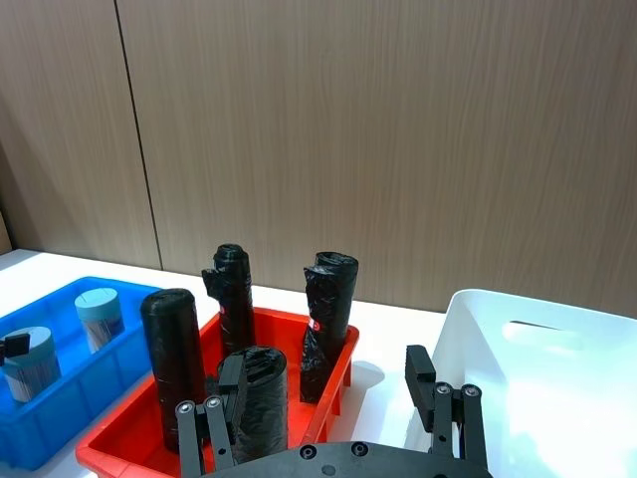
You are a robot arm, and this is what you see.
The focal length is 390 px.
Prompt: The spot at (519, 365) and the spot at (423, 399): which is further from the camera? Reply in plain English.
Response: The spot at (519, 365) is further away.

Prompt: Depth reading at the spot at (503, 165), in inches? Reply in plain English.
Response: Close to 20.1 in.

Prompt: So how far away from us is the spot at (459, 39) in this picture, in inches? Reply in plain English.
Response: Somewhere near 18.6 in.

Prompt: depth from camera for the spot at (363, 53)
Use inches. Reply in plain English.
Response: Estimated at 20.2 in.

